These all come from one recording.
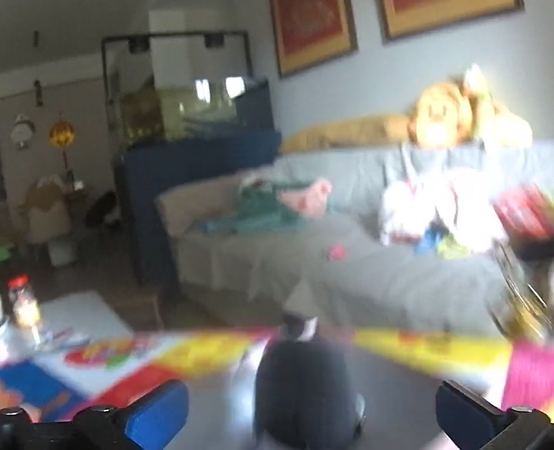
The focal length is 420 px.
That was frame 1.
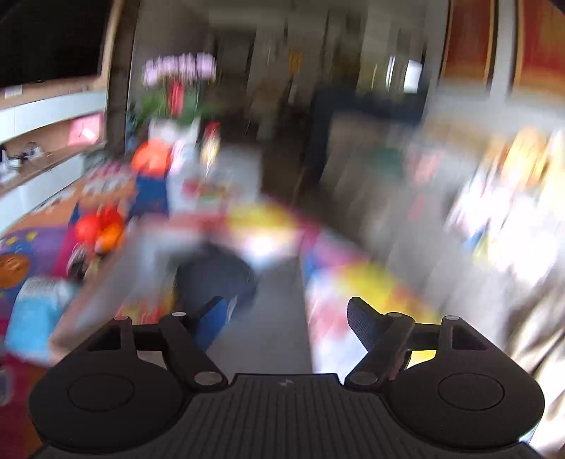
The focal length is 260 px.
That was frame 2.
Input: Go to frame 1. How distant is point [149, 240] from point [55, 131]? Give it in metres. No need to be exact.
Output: roughly 4.0 m
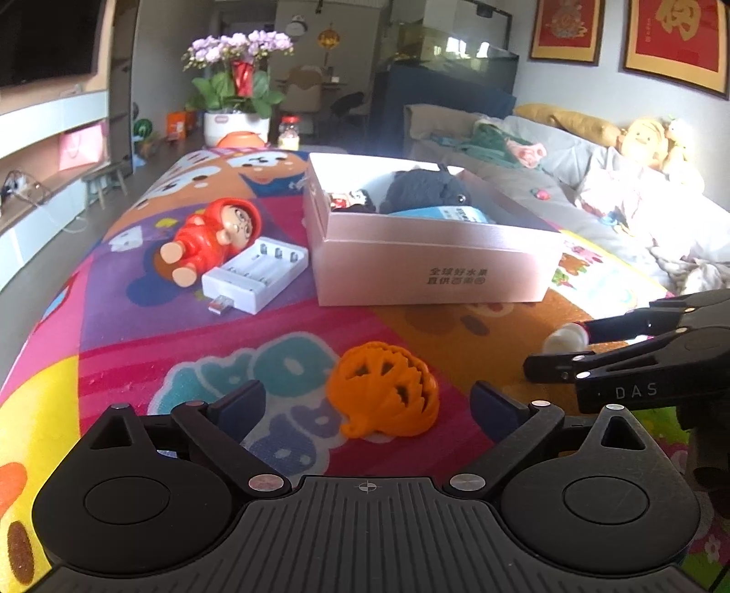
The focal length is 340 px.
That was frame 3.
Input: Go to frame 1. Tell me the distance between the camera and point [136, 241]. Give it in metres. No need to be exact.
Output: Maybe 2.2 m.
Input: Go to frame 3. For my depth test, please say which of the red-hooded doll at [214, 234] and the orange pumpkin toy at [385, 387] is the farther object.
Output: That's the red-hooded doll.
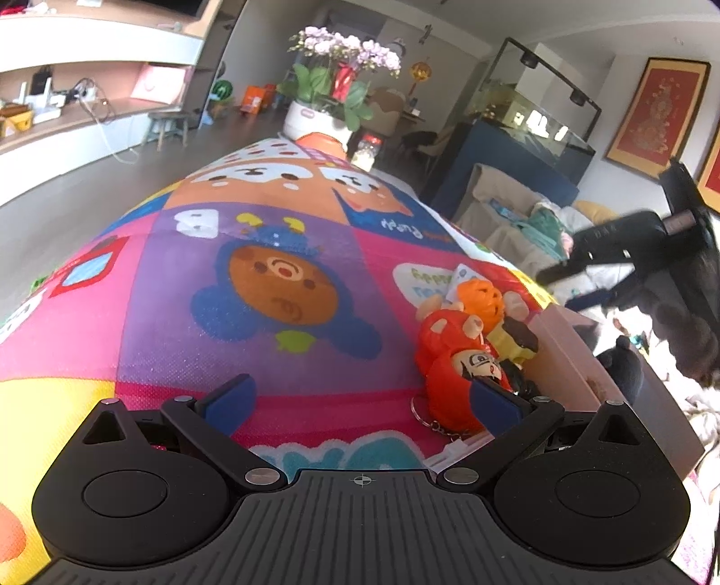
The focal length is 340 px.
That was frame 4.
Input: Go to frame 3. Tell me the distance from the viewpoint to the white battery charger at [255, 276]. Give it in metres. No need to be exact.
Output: The camera is 0.2 m from the white battery charger at [255, 276].
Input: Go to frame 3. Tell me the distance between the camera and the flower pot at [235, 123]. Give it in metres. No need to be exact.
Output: Close to 1.0 m.
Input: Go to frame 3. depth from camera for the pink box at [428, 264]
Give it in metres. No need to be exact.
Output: Close to 0.2 m.
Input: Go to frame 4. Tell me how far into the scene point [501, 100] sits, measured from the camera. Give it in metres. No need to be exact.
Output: Its depth is about 2.0 m.
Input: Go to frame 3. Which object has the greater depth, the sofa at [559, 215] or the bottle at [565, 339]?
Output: The sofa, it's more distant.
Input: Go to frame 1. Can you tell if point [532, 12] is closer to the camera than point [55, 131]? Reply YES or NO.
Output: YES.
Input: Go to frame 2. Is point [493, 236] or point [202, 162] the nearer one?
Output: That's point [493, 236].
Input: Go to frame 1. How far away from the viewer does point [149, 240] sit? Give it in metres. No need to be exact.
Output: Approximately 2.2 m.
